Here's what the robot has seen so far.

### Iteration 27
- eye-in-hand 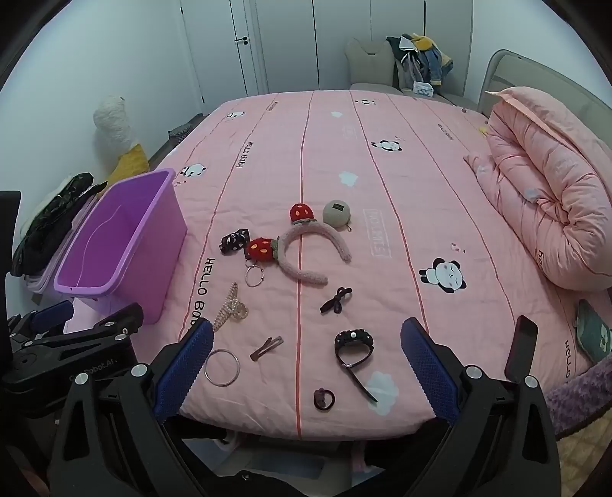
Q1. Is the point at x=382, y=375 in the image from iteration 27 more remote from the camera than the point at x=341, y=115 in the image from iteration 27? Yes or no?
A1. no


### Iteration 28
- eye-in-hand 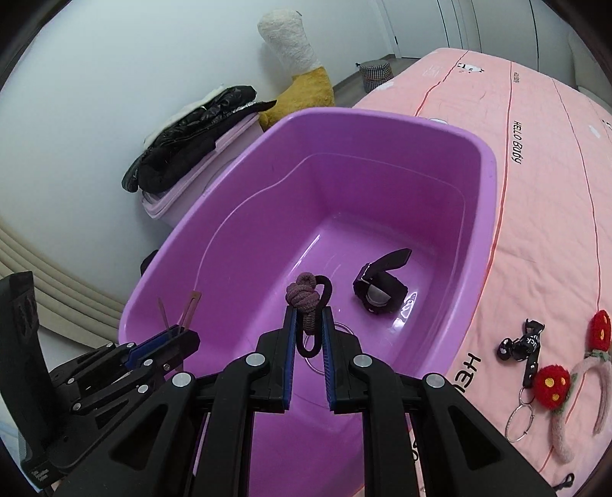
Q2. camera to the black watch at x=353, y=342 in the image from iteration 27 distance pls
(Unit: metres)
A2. 0.380

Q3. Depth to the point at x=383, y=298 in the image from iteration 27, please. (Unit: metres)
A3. 0.445

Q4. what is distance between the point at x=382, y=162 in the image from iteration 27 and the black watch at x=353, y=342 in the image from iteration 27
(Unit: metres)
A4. 0.620

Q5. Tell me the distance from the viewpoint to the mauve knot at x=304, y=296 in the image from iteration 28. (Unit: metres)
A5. 0.121

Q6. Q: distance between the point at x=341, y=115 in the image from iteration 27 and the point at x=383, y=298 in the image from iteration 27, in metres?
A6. 0.969

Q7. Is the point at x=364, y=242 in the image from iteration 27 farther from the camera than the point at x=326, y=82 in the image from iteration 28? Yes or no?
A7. no

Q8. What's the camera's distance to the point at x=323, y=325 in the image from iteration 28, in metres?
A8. 0.106

